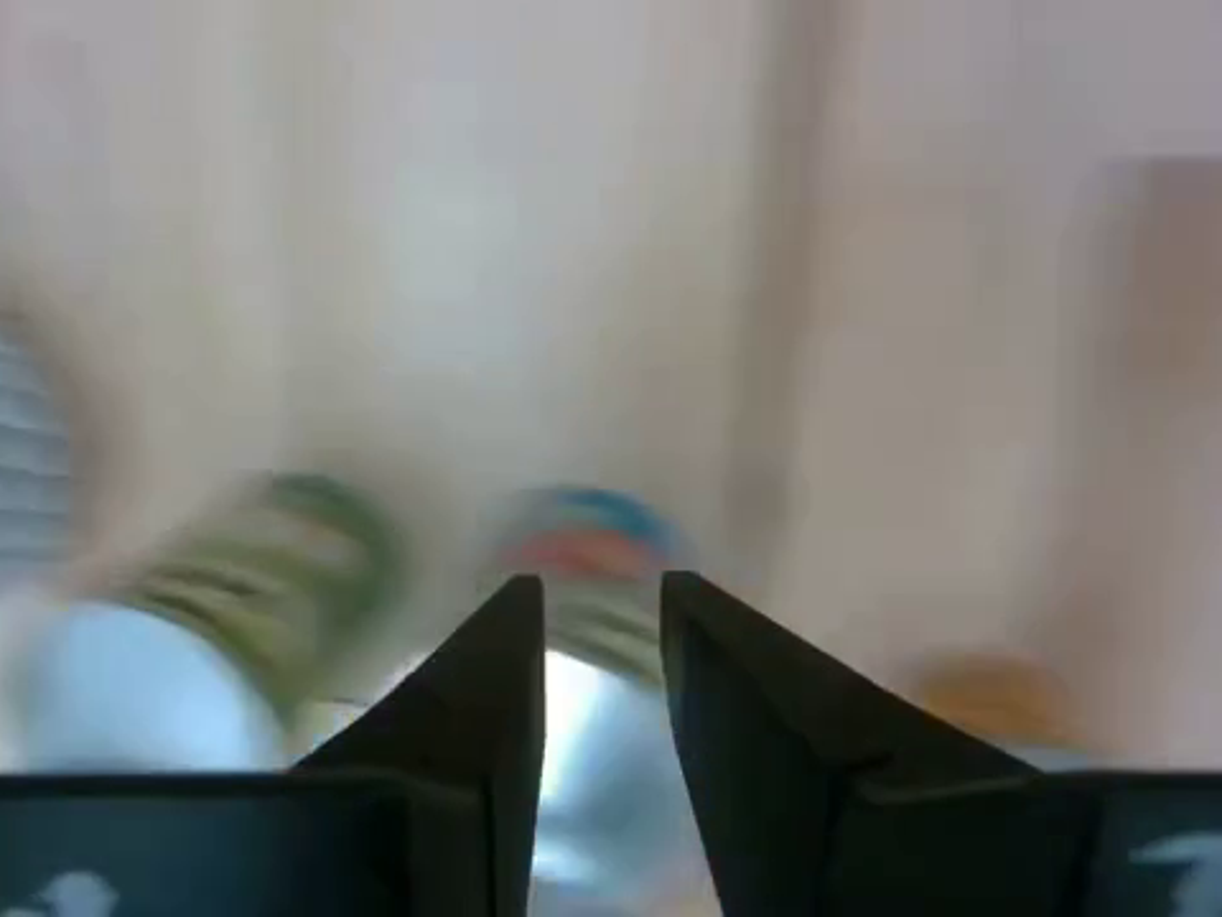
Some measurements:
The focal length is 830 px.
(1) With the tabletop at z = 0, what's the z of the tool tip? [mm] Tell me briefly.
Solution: I'd estimate 189 millimetres.
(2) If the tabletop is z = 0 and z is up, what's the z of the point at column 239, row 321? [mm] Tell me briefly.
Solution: Its height is 0 millimetres.
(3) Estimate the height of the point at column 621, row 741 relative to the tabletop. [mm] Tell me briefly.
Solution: It's 139 millimetres up.
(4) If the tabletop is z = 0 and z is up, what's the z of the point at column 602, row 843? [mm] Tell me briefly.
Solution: It's 139 millimetres up.
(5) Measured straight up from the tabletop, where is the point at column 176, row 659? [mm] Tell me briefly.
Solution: Its height is 140 millimetres.
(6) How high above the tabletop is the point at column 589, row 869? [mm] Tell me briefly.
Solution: Its height is 140 millimetres.
